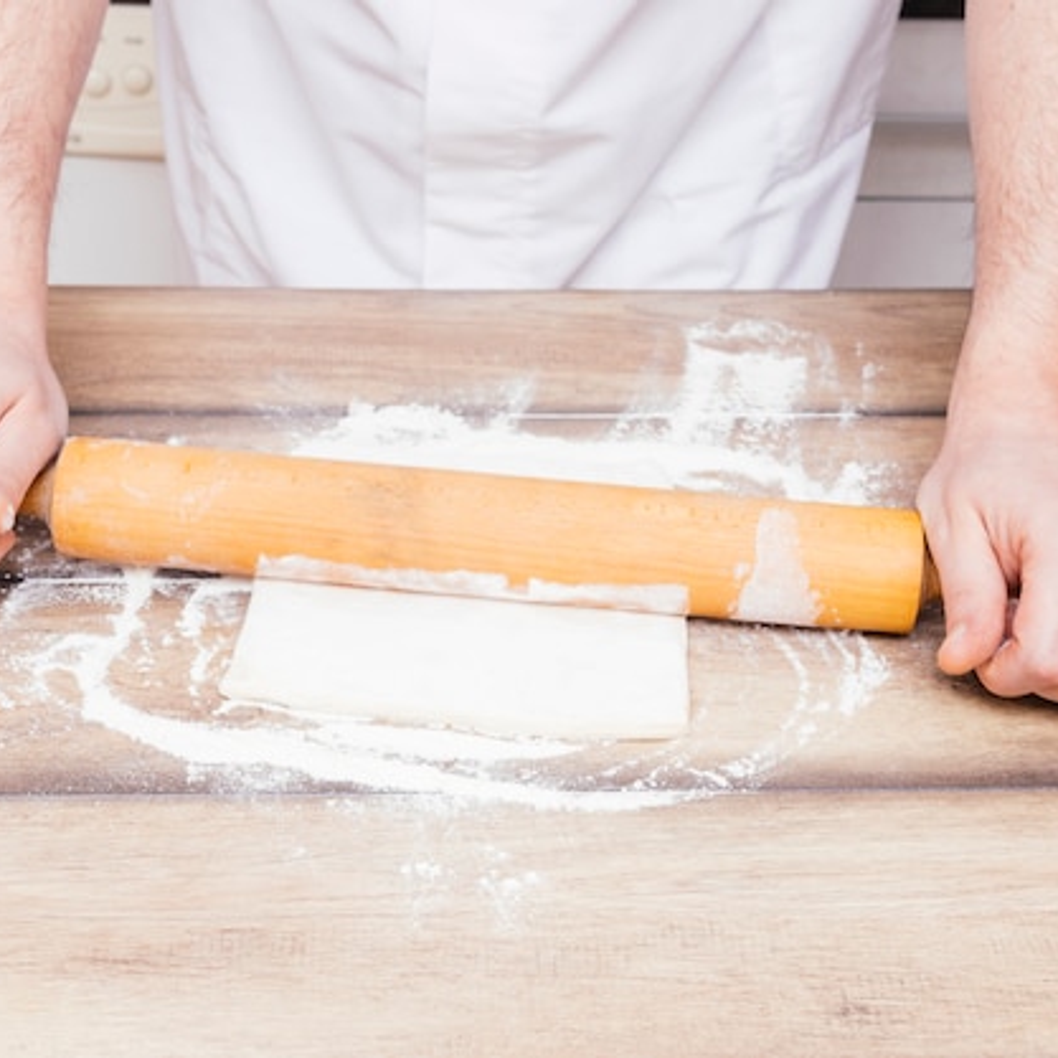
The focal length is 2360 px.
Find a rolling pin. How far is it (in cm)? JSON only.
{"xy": [485, 529], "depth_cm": 76.5}
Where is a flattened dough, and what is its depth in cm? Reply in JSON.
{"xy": [460, 660], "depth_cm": 74.7}
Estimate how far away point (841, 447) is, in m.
0.844
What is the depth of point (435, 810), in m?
0.698
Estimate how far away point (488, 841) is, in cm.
68.7
